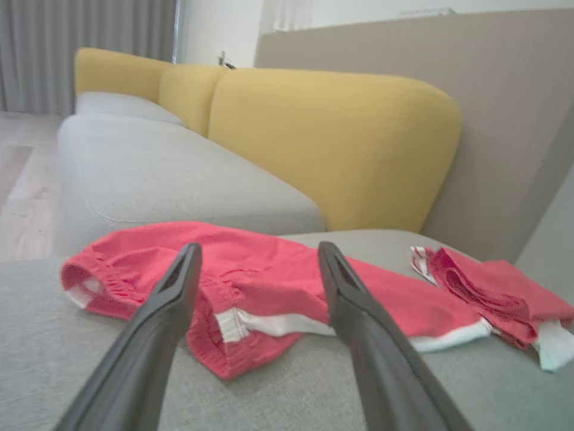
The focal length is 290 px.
### Looking at this photo, what's the depth of the surface at (414,209)?
About 84 cm.

### Looking at this photo, what's the depth of the surface at (408,395)?
About 6 cm.

### Looking at this photo, what's the depth of the surface at (86,91)?
About 218 cm.

